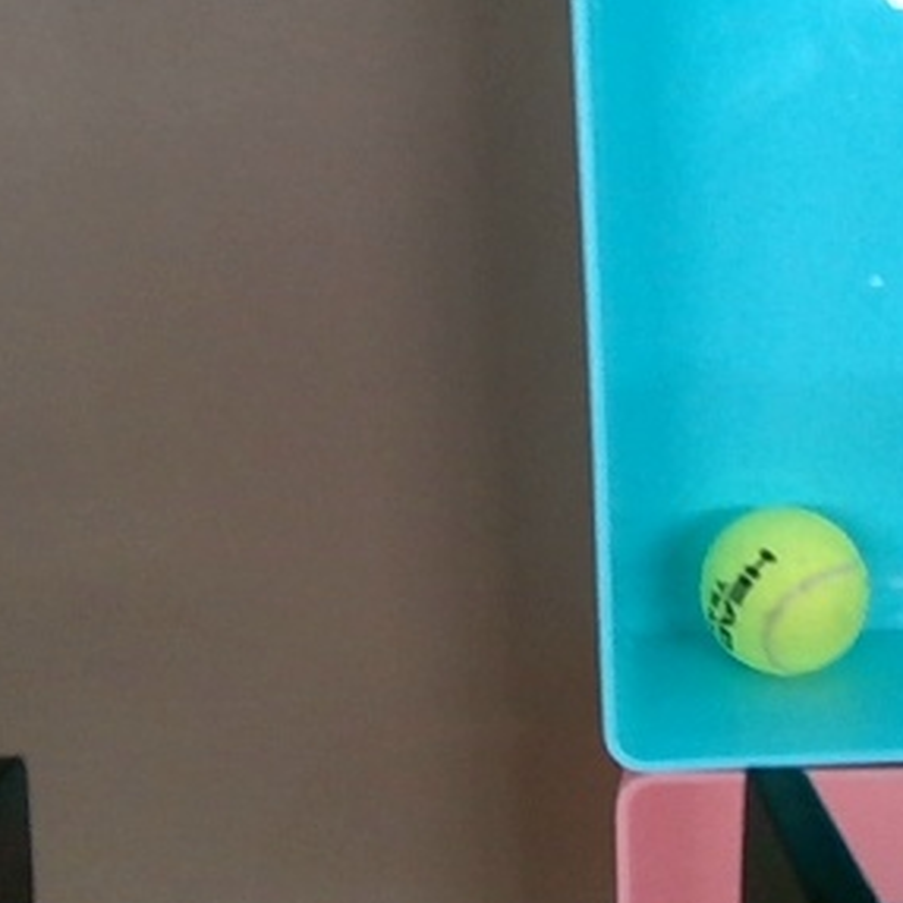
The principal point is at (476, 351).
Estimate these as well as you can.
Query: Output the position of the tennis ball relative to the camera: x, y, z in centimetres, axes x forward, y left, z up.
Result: (47.2, -11.8, -9.4)
